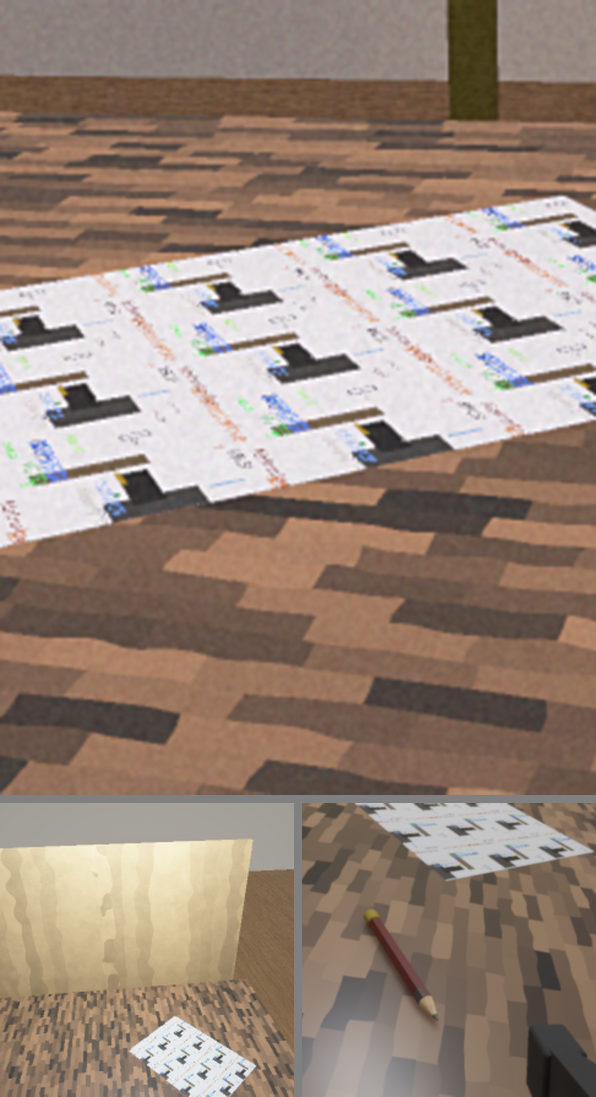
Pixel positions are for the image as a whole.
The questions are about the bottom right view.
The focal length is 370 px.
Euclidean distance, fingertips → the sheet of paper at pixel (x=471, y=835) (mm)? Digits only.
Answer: 340
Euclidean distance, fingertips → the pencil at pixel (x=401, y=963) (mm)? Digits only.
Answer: 112
